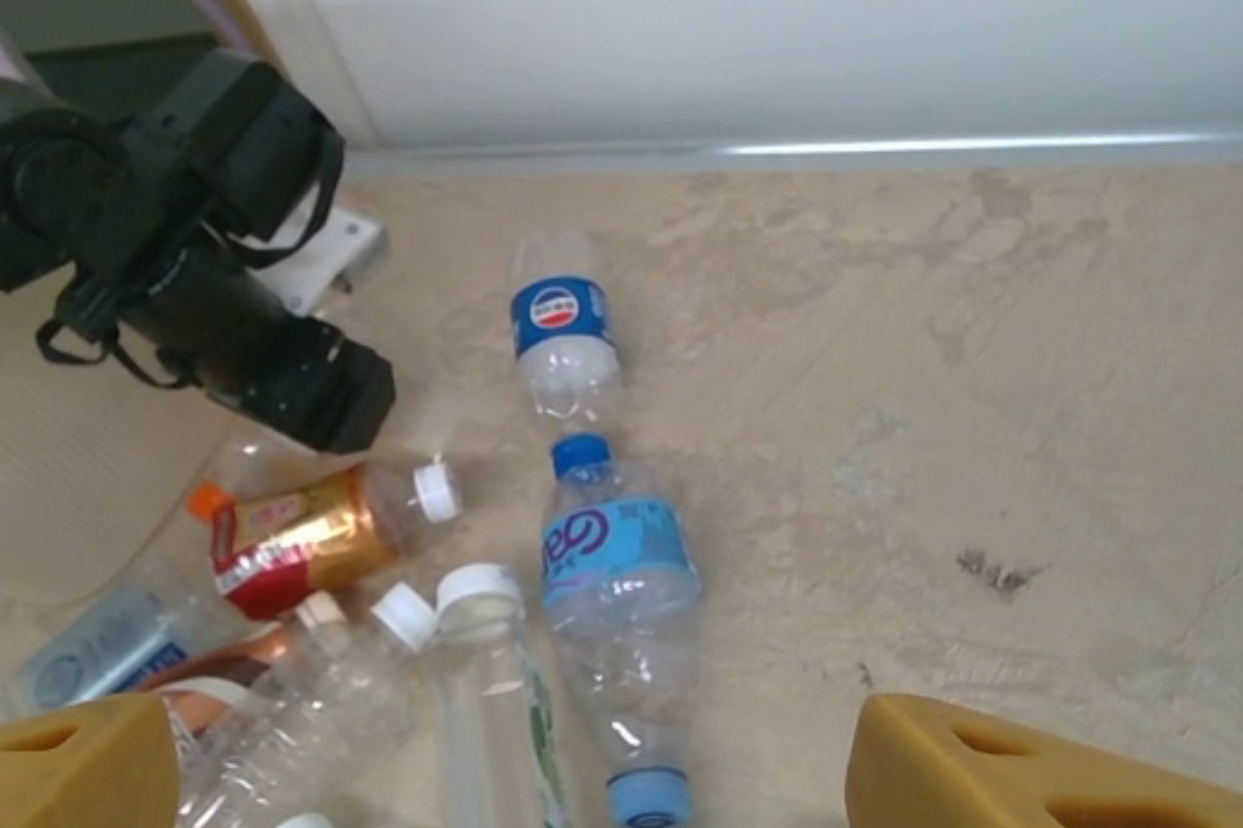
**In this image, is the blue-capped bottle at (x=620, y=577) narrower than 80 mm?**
Yes

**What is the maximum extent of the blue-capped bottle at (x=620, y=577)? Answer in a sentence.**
My estimate is 166 mm.

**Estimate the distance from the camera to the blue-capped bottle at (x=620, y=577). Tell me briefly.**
417 mm or so.

